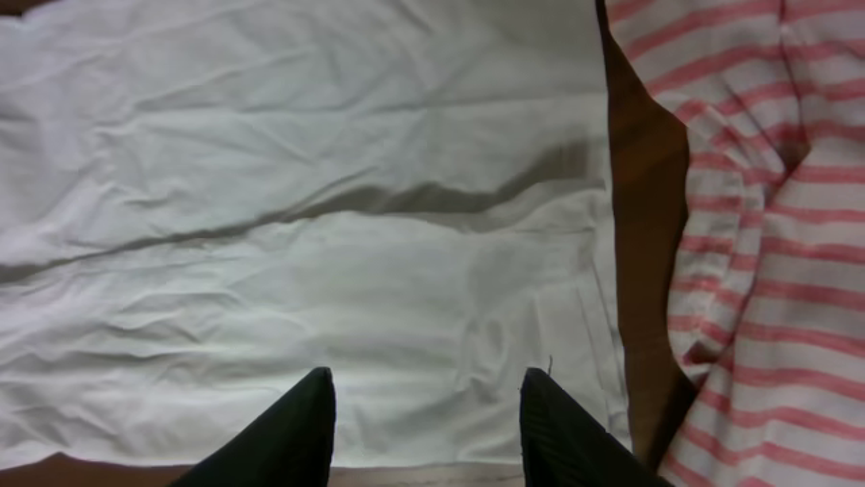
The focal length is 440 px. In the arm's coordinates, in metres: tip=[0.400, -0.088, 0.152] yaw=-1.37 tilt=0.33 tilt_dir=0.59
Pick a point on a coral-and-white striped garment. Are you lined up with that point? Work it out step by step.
Coral-and-white striped garment: at (771, 203)
Where the gripper would land: (466, 268)
Offset right in the picture ≈ 0.149 m
Offset up in the picture ≈ 0.040 m
Picture right, in the arm's axes = (cos(yaw), sin(yaw)) = (cos(-1.37), sin(-1.37)) = (0.199, -0.980)
Picture up, in the arm's axes = (-sin(yaw), cos(yaw)) = (0.980, 0.199)
Move = offset right * picture right + offset up * picture up = 0.149 * (0.199, -0.980) + 0.040 * (0.980, 0.199) = (0.069, -0.138) m
Target = tip + move = (0.400, -0.088) + (0.069, -0.138) = (0.469, -0.226) m
Length of the move = sqrt(0.069^2 + (-0.138)^2) = 0.154 m
Lined up (within 0.02 m)? 0.154 >= 0.02, so no
